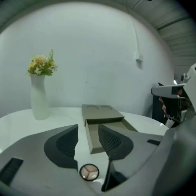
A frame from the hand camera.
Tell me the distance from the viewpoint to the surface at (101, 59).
Estimated at 42.4cm.
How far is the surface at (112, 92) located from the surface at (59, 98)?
46.2cm or so.
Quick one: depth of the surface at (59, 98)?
Close to 41.7cm.
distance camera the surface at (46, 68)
Somewhere near 17.3cm.
